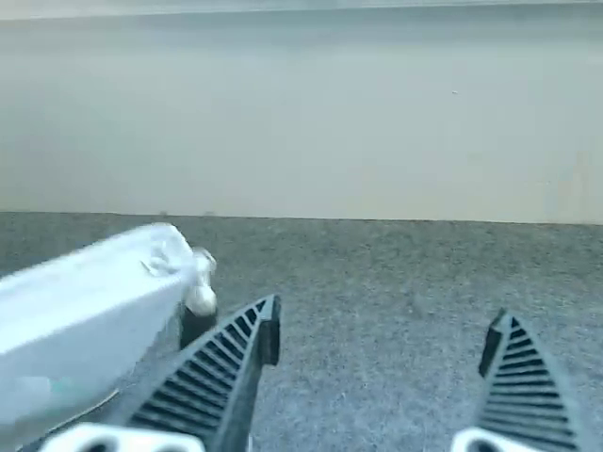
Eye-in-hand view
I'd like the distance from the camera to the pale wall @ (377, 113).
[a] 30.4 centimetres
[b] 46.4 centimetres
[b]
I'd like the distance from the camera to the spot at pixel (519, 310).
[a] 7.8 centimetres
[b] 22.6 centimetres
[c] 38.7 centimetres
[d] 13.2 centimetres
[c]
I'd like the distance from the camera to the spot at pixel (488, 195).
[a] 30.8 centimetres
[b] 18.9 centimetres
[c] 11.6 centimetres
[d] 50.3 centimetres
[d]
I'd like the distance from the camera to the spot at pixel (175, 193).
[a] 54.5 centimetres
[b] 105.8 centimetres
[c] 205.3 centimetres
[a]
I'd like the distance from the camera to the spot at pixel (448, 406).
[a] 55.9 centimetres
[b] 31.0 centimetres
[b]
